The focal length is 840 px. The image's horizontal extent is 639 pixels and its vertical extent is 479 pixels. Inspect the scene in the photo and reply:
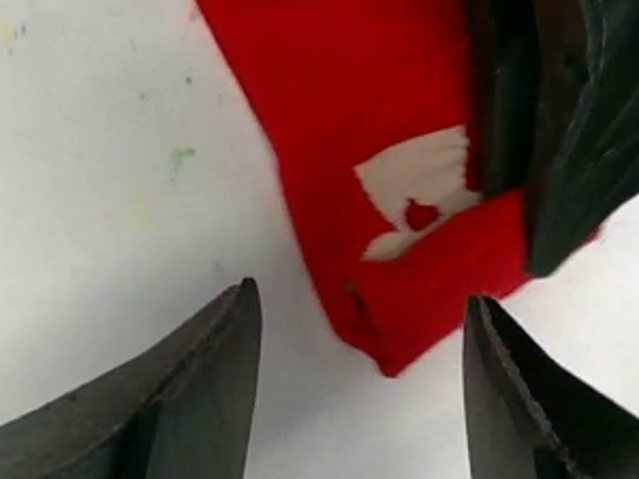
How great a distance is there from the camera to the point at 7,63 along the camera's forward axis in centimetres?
20.3

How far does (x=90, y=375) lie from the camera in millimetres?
205

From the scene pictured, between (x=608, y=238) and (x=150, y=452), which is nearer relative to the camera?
(x=150, y=452)

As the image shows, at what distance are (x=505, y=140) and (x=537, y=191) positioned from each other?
1.8cm

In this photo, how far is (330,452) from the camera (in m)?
0.23

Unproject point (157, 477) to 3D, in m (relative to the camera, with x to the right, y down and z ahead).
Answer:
(-0.017, 0.025, 0.090)

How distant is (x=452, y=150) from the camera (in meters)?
0.24

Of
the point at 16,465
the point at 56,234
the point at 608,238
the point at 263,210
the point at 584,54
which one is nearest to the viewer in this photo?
the point at 16,465

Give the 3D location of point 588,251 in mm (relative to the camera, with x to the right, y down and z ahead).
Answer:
(90, 4, 272)

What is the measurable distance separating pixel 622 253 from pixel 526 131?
0.08 metres

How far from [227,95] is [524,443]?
159mm

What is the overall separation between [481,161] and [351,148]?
0.04m

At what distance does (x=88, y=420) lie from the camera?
90 millimetres

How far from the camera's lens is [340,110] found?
0.753ft

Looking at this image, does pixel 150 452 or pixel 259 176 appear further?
pixel 259 176

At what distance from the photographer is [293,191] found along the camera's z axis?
22.7 centimetres

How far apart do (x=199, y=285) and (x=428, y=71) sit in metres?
0.09

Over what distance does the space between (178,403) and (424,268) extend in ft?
0.43

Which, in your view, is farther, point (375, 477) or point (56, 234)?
point (375, 477)

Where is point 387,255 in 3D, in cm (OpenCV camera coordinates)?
(1.9, 0.4, 22.7)

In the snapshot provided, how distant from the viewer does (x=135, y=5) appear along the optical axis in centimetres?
21.6

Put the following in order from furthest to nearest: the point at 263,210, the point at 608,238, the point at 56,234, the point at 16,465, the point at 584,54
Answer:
the point at 608,238
the point at 263,210
the point at 56,234
the point at 584,54
the point at 16,465

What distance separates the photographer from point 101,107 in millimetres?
211
